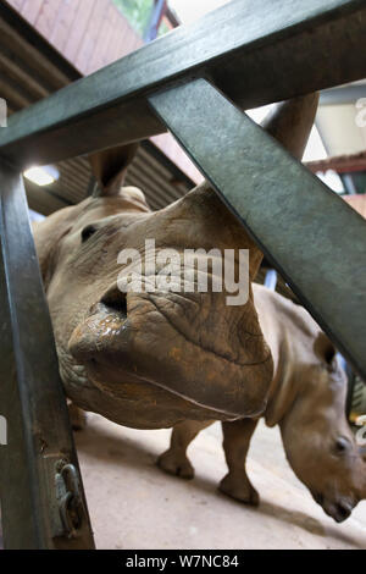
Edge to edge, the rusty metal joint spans 0.035 meters.
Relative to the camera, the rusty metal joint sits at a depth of 0.758 meters.
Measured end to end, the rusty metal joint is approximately 0.110 meters.
